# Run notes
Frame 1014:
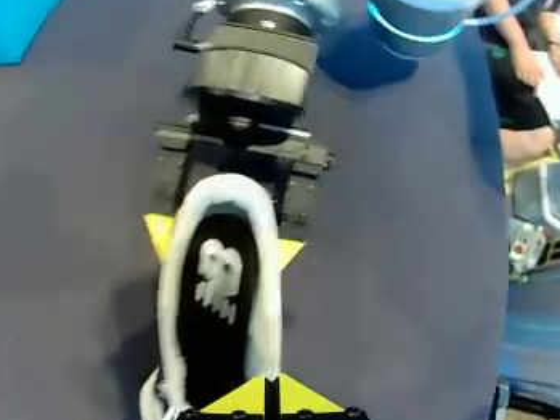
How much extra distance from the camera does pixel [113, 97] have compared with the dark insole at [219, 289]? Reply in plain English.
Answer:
The extra depth of pixel [113, 97] over the dark insole at [219, 289] is 6.0cm.
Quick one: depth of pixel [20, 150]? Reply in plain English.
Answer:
The z-distance from the camera to pixel [20, 150] is 26.6cm.
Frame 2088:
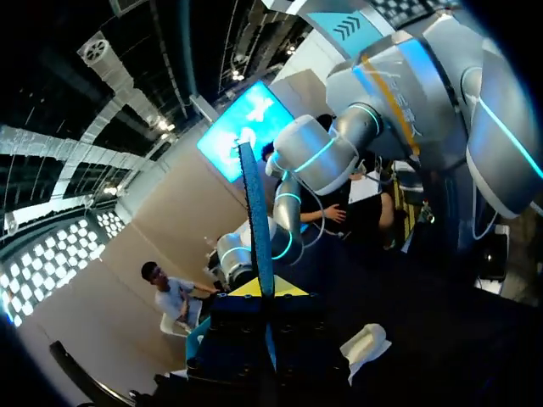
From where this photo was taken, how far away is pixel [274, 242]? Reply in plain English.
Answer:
The camera is separated from pixel [274, 242] by 47.0cm.
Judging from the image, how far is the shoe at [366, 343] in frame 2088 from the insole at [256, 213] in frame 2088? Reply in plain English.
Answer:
Measured in 3D, the distance from the shoe at [366, 343] in frame 2088 to the insole at [256, 213] in frame 2088 is 49.9cm.
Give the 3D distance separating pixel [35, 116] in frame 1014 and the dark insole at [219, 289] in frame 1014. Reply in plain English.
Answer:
Pixel [35, 116] in frame 1014 and the dark insole at [219, 289] in frame 1014 are 26.6cm apart.
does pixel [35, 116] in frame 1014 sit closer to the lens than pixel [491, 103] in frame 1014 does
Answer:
Yes
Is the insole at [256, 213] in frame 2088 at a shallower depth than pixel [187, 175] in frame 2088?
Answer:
Yes
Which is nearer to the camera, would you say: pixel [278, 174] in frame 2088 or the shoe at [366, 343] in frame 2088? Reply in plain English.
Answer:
Of pixel [278, 174] in frame 2088 and the shoe at [366, 343] in frame 2088, the lower depth value goes to the shoe at [366, 343] in frame 2088.
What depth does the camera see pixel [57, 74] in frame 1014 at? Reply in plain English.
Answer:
Pixel [57, 74] in frame 1014 is at a depth of 29.4cm.
